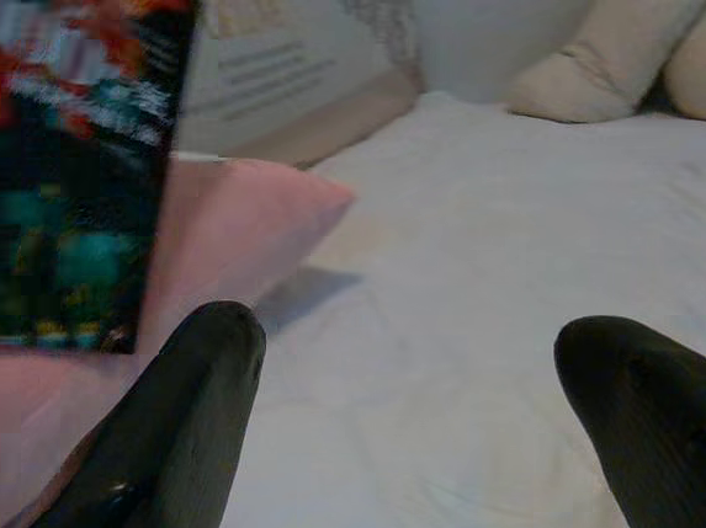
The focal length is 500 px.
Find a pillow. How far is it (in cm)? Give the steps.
Position in the image: (601, 74)
Edge pixels: (581, 26), (645, 93)
Size in the image = √((645 − 581)² + (93 − 26)²) = 93 px
Real size ≈ 17.4 cm
Distance from the camera = focal length × real size / size in the image = 500 × 17.4 / 93 = 93.5 cm
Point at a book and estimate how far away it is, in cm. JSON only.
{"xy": [84, 74], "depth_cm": 22.9}
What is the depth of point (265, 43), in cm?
72.3
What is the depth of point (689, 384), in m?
0.070
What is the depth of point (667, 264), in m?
0.476
